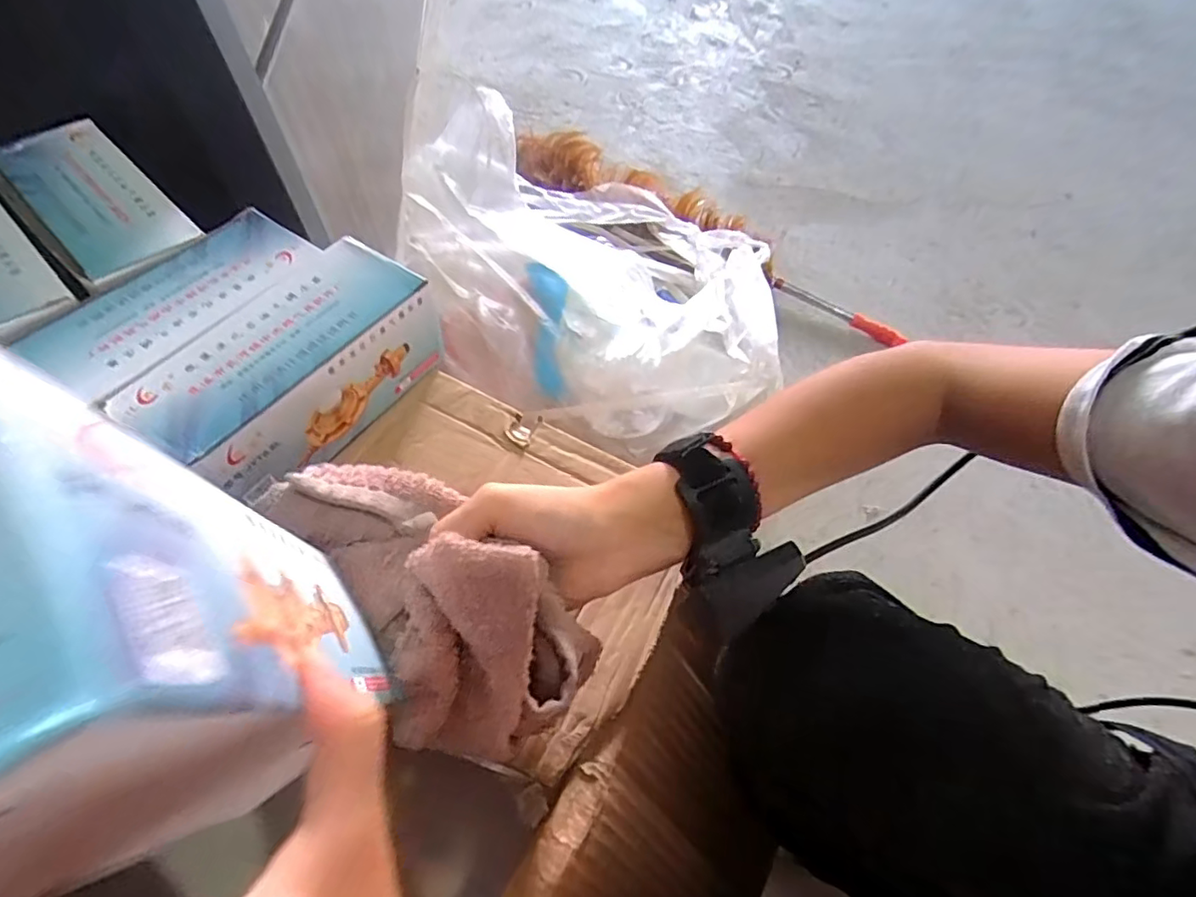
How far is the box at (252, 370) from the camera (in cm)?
38.5
